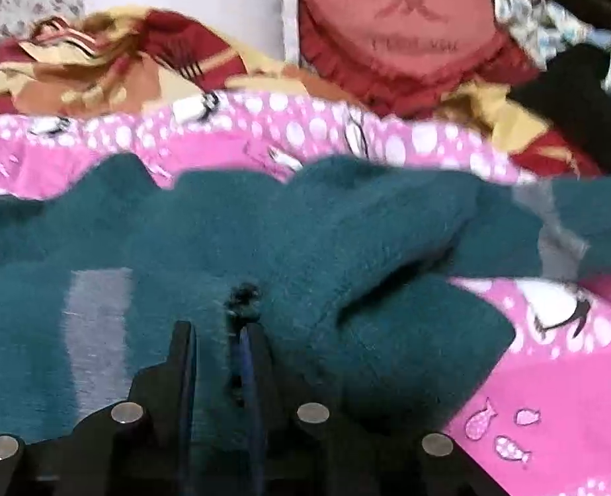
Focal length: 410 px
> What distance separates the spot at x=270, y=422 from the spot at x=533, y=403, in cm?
15.6 cm
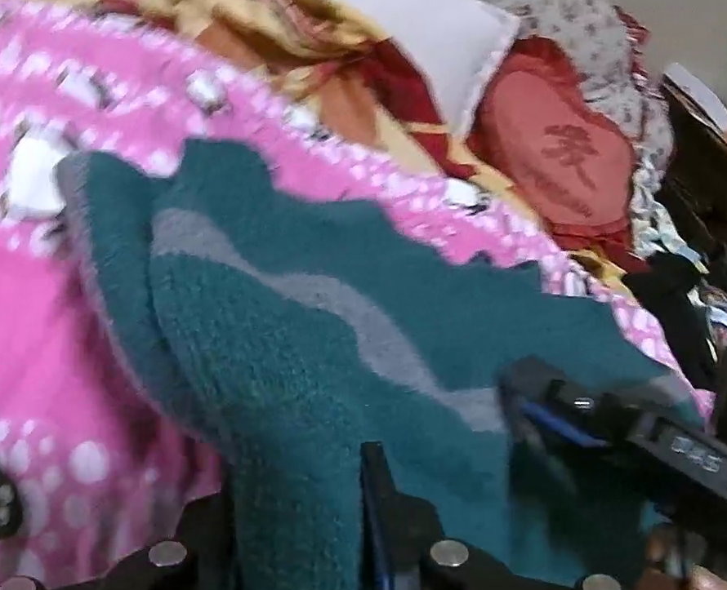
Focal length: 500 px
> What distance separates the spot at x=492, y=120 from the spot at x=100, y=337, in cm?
74.1 cm
